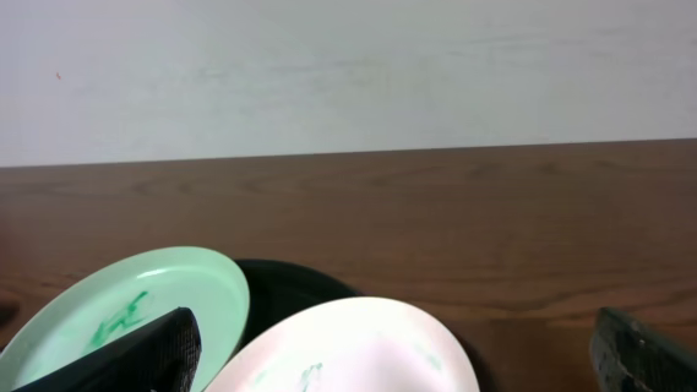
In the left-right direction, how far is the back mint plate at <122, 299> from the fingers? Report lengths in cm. Just about 24.4 cm to the left.
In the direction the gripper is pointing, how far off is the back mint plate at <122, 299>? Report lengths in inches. Something like 8.4 in.
